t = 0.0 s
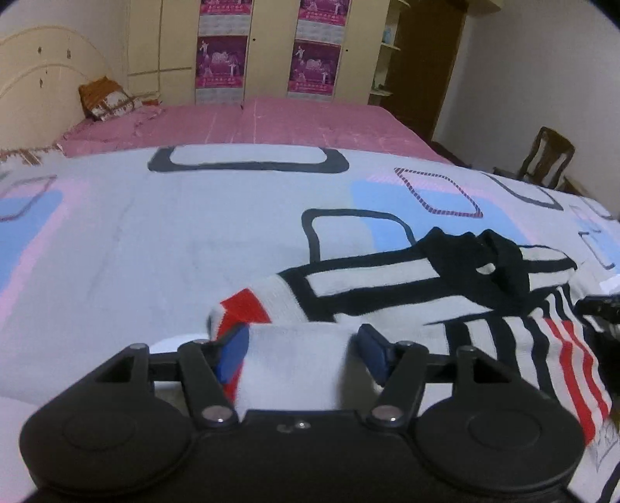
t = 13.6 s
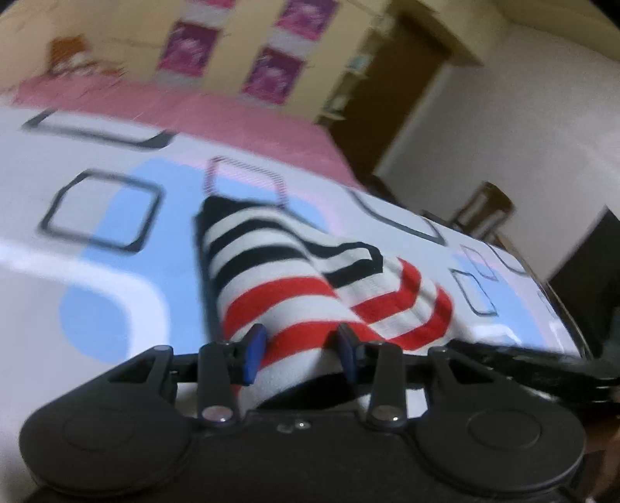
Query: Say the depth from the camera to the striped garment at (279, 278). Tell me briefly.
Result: About 18 cm from the camera.
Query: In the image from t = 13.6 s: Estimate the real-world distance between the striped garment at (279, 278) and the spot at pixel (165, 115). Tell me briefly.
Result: The distance is about 125 cm.
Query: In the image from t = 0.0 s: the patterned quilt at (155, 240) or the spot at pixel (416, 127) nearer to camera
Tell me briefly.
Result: The patterned quilt at (155, 240) is nearer the lens.
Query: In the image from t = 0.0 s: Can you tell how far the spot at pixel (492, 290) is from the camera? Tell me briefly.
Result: The camera is 22 cm from the spot at pixel (492, 290).
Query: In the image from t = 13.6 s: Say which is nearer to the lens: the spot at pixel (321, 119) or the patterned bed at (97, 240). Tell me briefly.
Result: The patterned bed at (97, 240) is the nearer one.
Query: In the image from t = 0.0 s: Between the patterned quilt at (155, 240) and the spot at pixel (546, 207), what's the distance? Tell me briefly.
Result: Just about 66 cm.
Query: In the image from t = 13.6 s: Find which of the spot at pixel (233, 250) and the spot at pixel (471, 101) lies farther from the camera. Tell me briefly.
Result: That would be the spot at pixel (471, 101).
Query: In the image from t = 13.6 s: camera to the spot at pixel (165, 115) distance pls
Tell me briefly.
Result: The depth is 105 cm.
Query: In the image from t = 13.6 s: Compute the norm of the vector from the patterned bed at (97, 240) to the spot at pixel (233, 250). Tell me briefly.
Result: The distance is about 11 cm.
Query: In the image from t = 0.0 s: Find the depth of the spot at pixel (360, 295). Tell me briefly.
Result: About 19 cm from the camera.
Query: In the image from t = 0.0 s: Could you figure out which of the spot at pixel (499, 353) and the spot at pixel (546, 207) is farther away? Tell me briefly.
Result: The spot at pixel (546, 207) is further away.
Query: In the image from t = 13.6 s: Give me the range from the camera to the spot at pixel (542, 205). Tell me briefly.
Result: About 162 cm from the camera.
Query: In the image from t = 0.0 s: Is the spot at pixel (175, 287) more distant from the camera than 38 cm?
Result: Nope.
